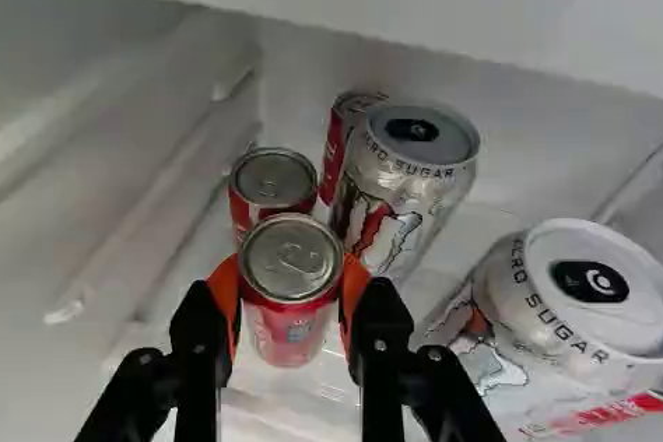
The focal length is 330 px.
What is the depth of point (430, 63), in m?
0.302
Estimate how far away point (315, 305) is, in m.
0.162
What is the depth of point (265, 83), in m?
0.364
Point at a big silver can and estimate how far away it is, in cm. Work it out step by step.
Location: (409, 169)
Endpoints: (343, 170), (457, 205)
Apparent size = √((457 − 343)² + (205 − 170)²) = 119 px
True size ≈ 5.9 cm
Distance from the camera = focal length × true size ÷ apparent size = 330 × 5.9 ÷ 119 = 16.4 cm
